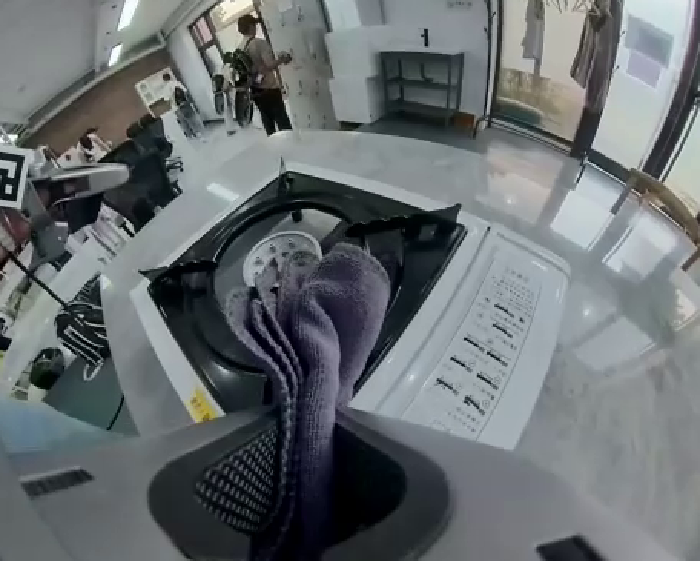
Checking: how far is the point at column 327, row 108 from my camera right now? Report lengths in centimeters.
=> The point at column 327, row 108 sits about 244.5 centimeters away.
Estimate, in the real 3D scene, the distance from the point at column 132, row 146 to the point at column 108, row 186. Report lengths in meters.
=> About 1.457 meters, straight-line.
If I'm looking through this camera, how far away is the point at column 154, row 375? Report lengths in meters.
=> That's 0.198 meters.
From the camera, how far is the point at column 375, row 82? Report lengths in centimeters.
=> About 196.3 centimeters from the camera.
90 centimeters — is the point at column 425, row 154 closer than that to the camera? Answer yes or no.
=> Yes.
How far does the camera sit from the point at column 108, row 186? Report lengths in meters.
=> The depth is 0.187 meters.
